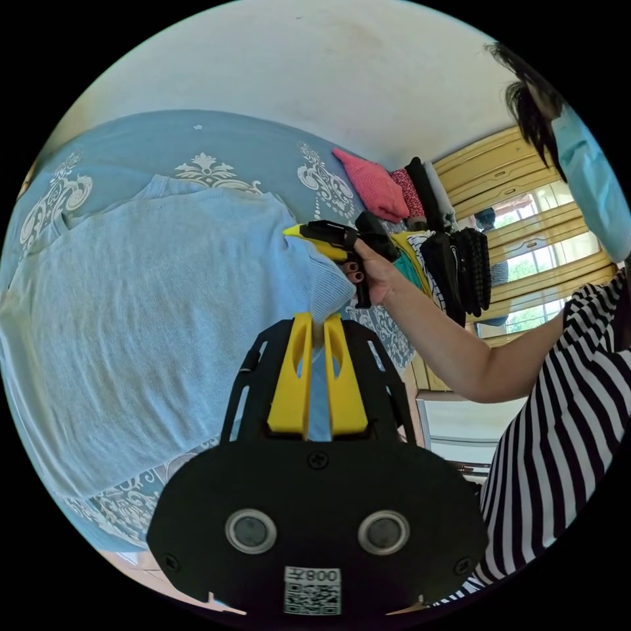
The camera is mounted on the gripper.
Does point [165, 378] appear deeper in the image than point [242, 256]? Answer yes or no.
No.
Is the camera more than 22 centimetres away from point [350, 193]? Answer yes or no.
Yes.
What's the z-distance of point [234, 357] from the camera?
18.3 centimetres.
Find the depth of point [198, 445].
14.3 centimetres.
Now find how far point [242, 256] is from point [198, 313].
9.2 centimetres.
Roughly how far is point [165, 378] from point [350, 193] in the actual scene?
58.8 centimetres.
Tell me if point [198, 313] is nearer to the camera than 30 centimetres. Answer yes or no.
Yes.
